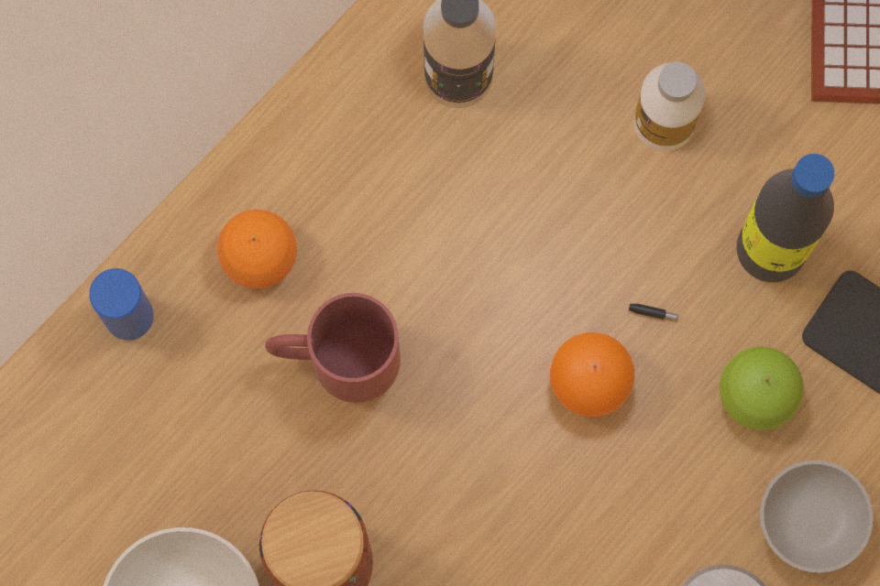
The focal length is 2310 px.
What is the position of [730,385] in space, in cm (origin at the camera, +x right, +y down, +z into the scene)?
(23.5, 7.5, 187.6)

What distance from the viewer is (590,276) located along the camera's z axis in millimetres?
1950

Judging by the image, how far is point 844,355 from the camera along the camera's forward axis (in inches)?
75.81

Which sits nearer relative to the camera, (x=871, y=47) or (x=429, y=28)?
(x=429, y=28)

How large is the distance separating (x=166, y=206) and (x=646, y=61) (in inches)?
16.94

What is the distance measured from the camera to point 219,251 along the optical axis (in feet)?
6.27

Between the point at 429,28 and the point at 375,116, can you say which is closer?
the point at 429,28

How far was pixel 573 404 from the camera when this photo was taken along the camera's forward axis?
1.88 meters

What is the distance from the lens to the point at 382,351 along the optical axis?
193.1cm

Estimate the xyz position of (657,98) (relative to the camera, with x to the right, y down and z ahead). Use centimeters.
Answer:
(17.8, -15.9, 188.6)

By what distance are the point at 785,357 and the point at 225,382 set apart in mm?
463

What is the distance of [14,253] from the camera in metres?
2.69

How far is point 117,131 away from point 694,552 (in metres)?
1.09

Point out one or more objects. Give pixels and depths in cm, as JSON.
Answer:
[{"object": "jar", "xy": [315, 542], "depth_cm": 174.8}, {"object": "bottle", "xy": [458, 51], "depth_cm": 185.5}]

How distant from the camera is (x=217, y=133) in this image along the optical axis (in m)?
2.72

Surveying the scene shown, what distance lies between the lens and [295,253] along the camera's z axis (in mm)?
1919

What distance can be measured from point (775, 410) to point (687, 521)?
12.0 cm
